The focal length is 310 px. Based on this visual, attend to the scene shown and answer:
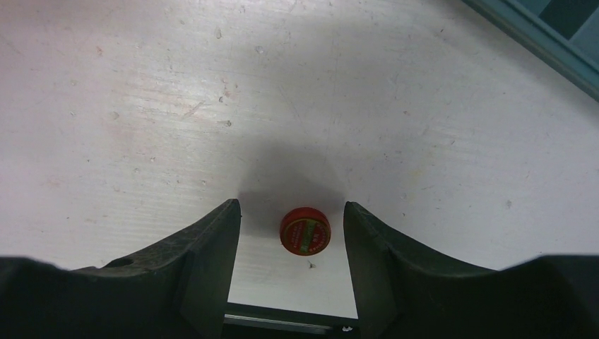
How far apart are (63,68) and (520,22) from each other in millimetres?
175

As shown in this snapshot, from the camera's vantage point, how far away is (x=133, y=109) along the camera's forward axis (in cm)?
13.6

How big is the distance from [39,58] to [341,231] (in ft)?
0.52

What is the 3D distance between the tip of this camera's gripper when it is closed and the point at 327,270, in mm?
49

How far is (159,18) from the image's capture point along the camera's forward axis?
0.395ft

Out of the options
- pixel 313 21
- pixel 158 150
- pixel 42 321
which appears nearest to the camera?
pixel 42 321

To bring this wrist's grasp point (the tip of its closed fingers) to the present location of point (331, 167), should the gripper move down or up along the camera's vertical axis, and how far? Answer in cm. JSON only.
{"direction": "up", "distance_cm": 1.9}

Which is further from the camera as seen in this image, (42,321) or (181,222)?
(181,222)

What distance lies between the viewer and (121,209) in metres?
0.16

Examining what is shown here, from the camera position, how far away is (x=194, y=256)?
0.08m

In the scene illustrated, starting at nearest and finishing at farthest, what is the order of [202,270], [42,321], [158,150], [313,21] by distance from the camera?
[42,321] → [202,270] → [313,21] → [158,150]

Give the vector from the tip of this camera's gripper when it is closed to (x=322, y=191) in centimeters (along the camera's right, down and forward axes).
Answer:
(1.5, -0.7, 0.2)

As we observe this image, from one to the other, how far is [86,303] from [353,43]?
0.390 ft

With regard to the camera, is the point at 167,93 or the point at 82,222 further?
the point at 82,222

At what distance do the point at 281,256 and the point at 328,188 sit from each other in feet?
0.16

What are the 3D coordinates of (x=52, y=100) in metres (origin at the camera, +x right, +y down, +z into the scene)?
(-0.109, -0.030, 0.135)

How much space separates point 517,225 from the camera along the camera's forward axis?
158 millimetres

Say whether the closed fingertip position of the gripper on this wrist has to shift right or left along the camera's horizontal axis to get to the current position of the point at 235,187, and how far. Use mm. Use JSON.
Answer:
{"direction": "left", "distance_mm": 27}

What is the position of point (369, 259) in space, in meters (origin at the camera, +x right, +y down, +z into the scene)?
(0.023, 0.029, 0.097)

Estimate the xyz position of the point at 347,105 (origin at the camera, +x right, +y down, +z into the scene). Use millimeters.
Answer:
(22, -28, 134)

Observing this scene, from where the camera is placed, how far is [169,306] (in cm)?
6.5

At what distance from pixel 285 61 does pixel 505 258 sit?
0.16 meters

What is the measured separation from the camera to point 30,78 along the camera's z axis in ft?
0.43

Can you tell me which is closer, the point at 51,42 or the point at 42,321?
the point at 42,321

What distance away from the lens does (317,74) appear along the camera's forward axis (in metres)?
0.13

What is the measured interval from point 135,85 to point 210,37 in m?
0.04

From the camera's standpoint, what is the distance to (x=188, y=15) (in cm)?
12.0
